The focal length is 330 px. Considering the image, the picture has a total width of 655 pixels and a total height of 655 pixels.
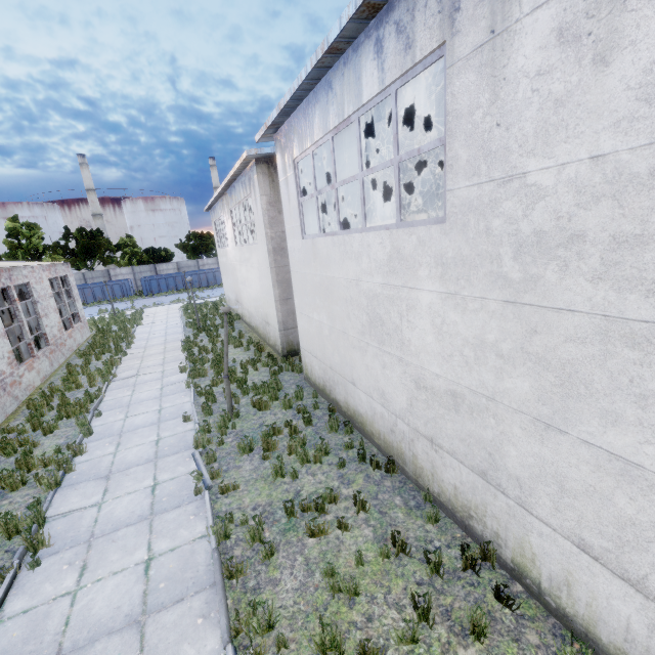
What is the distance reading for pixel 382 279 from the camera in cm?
611

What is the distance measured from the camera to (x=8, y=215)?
6153 cm

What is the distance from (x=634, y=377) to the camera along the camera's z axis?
9.43ft

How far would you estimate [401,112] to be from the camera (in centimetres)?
1010

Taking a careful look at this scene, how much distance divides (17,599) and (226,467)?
3.65 m

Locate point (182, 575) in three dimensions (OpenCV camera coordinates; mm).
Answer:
(-2277, 3902, 5148)

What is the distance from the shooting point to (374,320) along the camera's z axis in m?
6.67

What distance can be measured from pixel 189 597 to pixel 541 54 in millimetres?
7832

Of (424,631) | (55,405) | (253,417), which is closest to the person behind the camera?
(424,631)

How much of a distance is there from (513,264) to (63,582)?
8058 mm

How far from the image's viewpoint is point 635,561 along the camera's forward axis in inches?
124

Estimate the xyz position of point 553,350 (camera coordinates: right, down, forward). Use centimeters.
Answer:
(239, 24, 347)

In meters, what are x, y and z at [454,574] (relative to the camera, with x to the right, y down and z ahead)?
(1.85, 3.59, 4.75)

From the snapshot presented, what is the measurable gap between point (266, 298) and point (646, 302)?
13.2 m

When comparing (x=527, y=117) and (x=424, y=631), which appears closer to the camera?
(x=527, y=117)

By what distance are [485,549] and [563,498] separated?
197cm

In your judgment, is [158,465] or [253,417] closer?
[158,465]

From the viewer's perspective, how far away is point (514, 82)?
330 centimetres

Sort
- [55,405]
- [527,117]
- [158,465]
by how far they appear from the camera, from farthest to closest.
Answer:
[55,405]
[158,465]
[527,117]

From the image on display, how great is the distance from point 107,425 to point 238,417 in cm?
414

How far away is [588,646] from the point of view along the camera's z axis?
12.4ft

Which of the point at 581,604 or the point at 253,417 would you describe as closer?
the point at 581,604

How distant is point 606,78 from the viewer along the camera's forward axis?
2.65 meters
